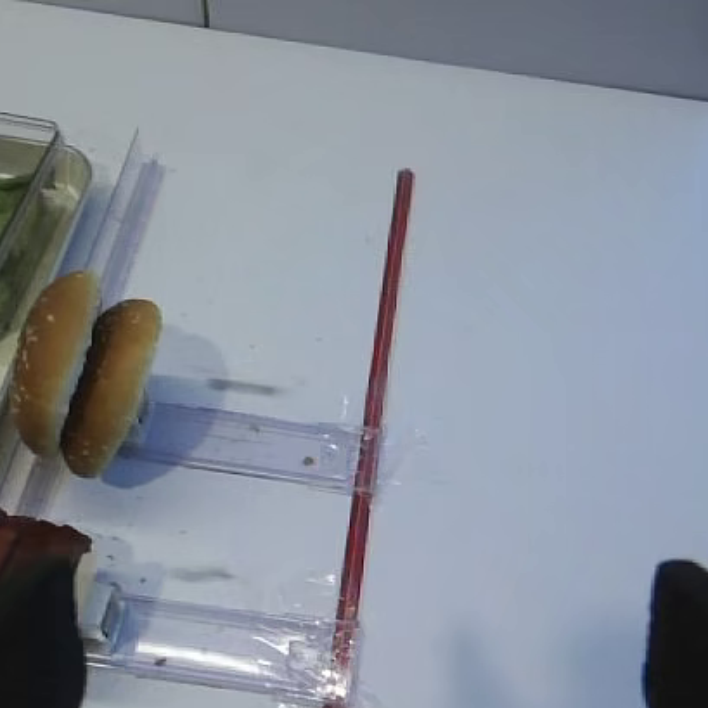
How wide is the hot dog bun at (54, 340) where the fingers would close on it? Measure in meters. approximately 0.029 m
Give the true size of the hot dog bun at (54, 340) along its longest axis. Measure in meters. approximately 0.080 m
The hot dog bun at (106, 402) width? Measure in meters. approximately 0.029 m
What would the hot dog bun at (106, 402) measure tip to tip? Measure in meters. approximately 0.087 m
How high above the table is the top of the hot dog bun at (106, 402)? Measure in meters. approximately 0.084 m
